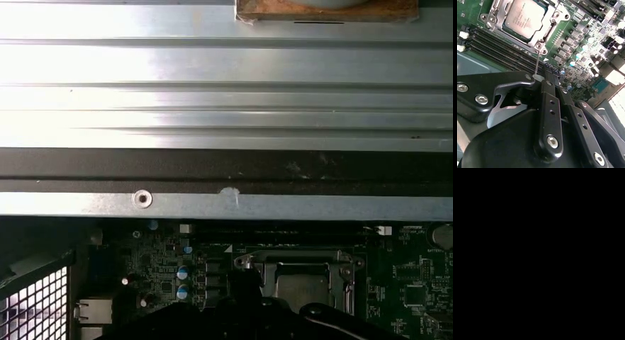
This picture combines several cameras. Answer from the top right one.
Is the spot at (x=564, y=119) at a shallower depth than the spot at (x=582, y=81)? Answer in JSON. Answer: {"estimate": true}
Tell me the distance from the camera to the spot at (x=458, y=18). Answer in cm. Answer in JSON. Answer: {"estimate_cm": 18.1}
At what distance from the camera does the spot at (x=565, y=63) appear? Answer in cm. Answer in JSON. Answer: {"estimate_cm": 21.8}
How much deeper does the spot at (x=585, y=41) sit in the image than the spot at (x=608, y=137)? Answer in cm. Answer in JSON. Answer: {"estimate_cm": 10.8}
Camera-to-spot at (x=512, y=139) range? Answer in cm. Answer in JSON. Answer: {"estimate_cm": 6.3}
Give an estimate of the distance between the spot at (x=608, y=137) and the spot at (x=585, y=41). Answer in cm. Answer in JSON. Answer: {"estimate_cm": 14.5}
